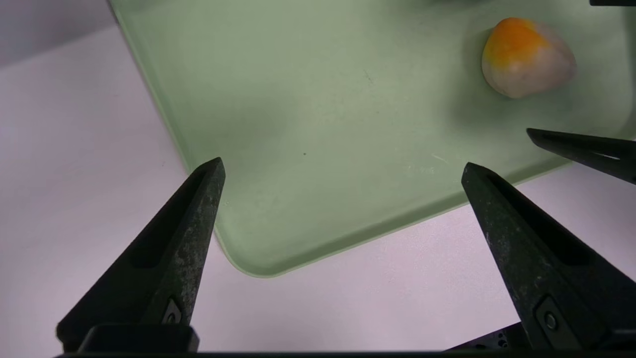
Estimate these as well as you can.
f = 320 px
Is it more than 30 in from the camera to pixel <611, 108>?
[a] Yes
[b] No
[b] No
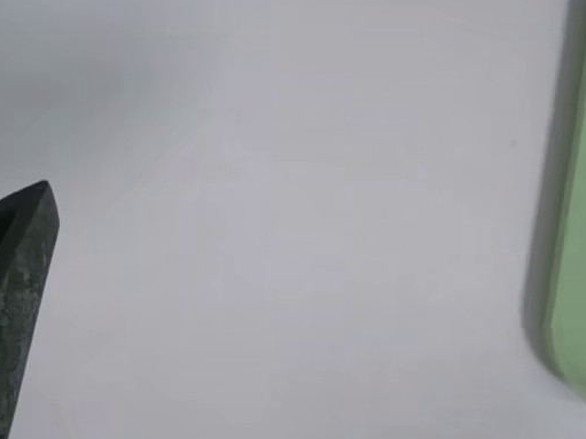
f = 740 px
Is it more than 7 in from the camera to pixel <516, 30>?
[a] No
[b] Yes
[b] Yes
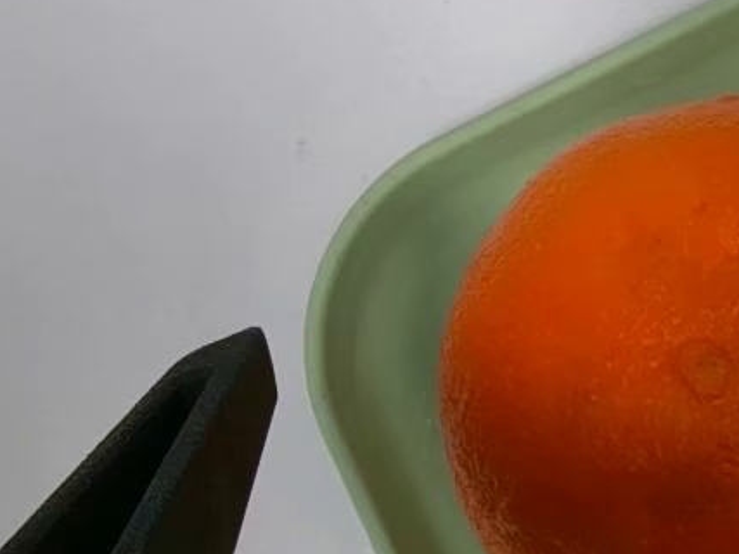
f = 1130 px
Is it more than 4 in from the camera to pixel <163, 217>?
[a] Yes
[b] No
[a] Yes
